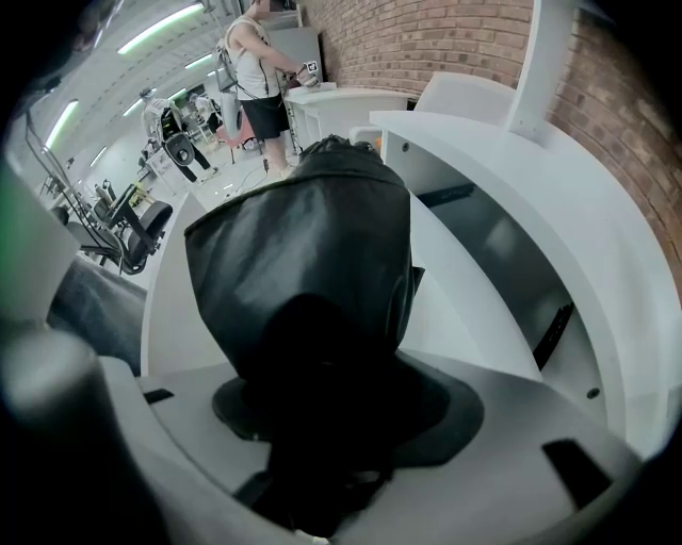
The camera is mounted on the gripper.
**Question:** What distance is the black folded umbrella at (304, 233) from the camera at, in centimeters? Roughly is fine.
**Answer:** ~8 cm

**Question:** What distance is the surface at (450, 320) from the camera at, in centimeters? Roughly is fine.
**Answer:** ~19 cm

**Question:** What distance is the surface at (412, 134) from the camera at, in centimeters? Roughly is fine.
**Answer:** ~12 cm

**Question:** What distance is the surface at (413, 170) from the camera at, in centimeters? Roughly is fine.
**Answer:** ~23 cm

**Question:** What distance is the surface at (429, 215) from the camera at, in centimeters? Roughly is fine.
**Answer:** ~21 cm

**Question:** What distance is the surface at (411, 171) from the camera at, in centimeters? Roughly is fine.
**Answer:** ~23 cm

